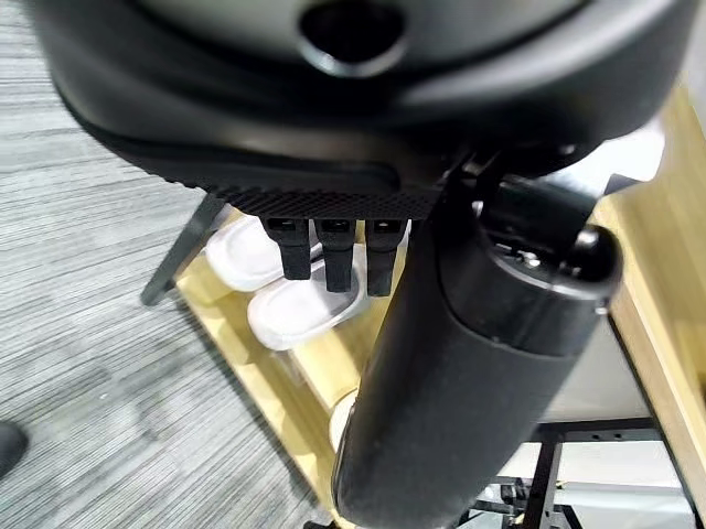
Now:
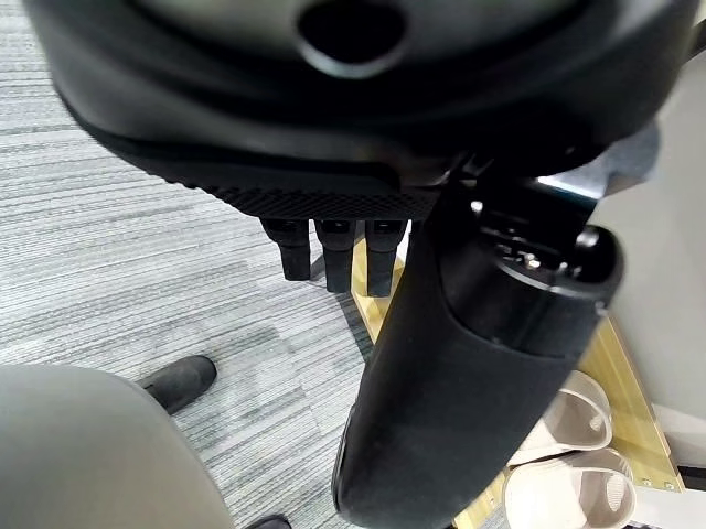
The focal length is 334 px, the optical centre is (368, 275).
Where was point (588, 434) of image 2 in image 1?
hidden
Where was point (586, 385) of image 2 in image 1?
hidden
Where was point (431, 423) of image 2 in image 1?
on the gripper
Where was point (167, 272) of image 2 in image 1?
out of view
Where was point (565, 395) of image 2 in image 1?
hidden
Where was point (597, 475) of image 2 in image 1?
hidden
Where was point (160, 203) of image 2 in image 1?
out of view
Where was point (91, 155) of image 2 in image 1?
out of view
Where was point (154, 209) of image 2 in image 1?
out of view
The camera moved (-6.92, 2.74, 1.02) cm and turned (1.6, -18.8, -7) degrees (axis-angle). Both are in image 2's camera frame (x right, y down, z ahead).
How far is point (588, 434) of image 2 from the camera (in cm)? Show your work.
In image 1: hidden, so can't triangulate
Depth by eye ≈ 39.0 cm
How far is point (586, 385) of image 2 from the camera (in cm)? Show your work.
In image 1: hidden, so can't triangulate
Depth by eye ≈ 41.7 cm
